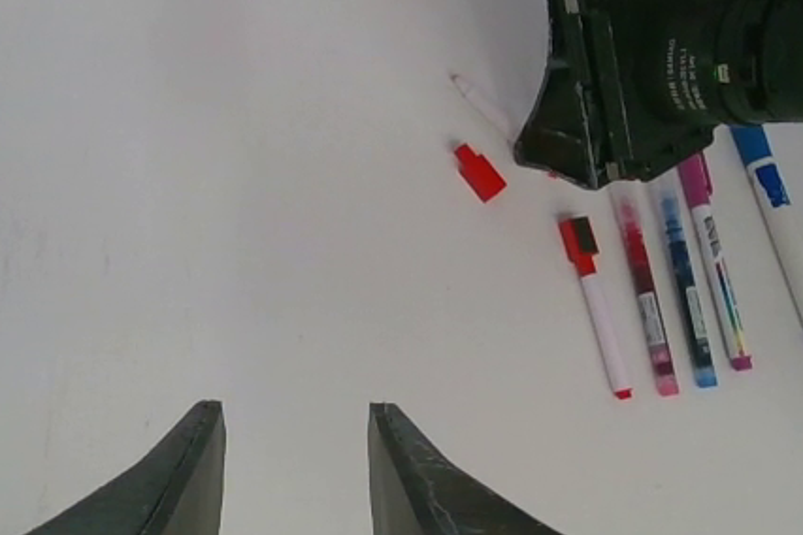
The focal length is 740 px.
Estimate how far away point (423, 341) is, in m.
0.390
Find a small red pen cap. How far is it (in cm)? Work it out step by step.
Location: (573, 228)
Edges: (573, 219), (589, 273)
Size in pixels = sqrt((589 - 573)^2 + (273 - 219)^2) = 56 px
Real size ≈ 3.2 cm
Distance from the camera = focal length * real size / size in pixels = 740 * 3.2 / 56 = 42.3 cm
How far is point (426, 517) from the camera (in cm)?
8.8
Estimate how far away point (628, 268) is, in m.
0.421
